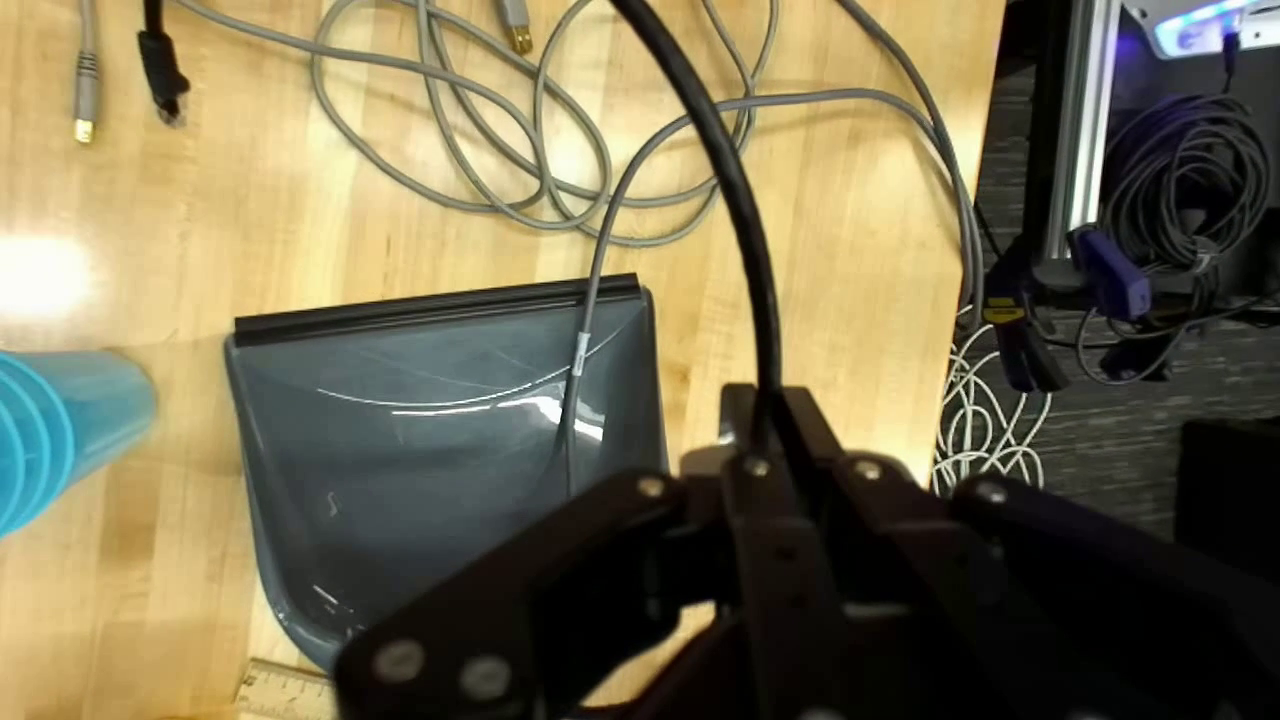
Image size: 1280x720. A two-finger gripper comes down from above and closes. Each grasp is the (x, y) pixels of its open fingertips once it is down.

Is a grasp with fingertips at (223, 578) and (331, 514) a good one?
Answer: Yes

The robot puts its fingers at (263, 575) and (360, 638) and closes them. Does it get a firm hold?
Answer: No

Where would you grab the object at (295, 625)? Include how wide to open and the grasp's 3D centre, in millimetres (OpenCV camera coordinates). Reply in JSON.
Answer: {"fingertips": [[220, 580], [331, 527]], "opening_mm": 61, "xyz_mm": [-196, 104, 395]}

